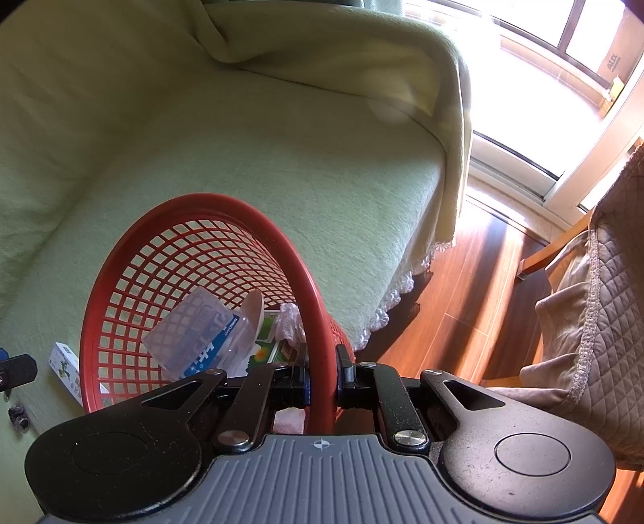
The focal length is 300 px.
The point at (172, 394) or the point at (128, 194): which one is farther away from the camera?
a) the point at (172, 394)
b) the point at (128, 194)
=> b
The point at (69, 387) — depth?
a) 0.253 meters
b) 0.494 meters
c) 0.966 meters
d) 1.886 meters
=> a
Order the point at (448, 419) and the point at (479, 65) by distance to the camera: which is closest?
a) the point at (479, 65)
b) the point at (448, 419)
=> b
How far is the point at (69, 387) to the point at (448, 419)?
a) 0.110 meters
b) 0.058 meters
c) 0.388 meters
d) 0.206 meters
=> c
Tell me the distance between the camera and the point at (391, 140).
a) 0.203 meters
b) 0.344 meters
=> b
